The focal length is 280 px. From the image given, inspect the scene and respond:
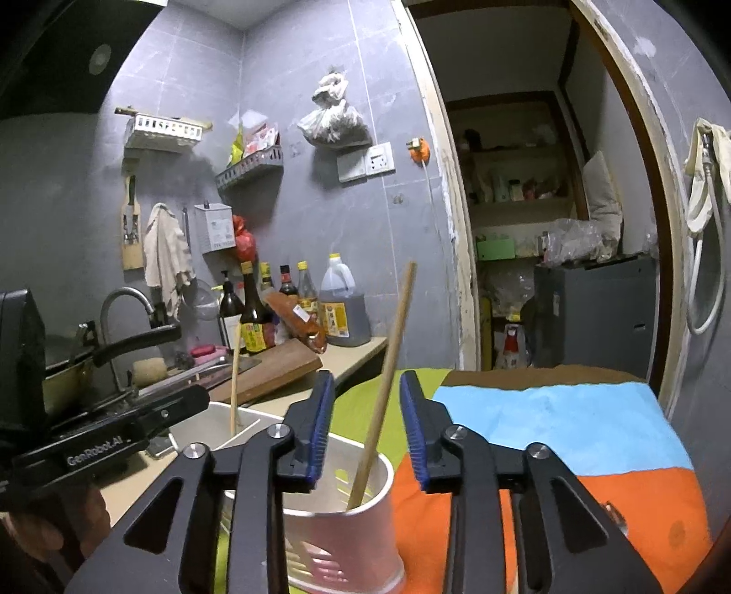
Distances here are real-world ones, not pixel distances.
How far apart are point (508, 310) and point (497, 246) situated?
1.465ft

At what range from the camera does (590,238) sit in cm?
83.6

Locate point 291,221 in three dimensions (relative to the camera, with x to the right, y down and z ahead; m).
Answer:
(-0.233, -0.273, 0.873)

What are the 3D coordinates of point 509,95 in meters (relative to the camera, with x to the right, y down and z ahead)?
(1.059, -1.511, 1.394)

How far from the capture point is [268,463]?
0.209 feet

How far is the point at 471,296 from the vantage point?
69.2cm

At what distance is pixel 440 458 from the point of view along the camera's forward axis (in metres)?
0.069

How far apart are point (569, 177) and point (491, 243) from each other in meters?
0.793

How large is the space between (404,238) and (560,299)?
0.694 meters

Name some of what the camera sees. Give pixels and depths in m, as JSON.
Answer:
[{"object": "holder", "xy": [346, 539], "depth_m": 0.097}]

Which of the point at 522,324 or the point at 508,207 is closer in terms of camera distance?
the point at 522,324

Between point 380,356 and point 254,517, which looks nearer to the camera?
point 254,517

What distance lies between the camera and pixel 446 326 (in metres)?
0.727

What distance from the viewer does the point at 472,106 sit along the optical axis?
155.4 cm

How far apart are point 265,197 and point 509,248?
57.22 inches

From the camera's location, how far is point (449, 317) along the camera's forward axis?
720mm

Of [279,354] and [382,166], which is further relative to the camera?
[382,166]

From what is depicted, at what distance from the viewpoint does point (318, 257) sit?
853mm
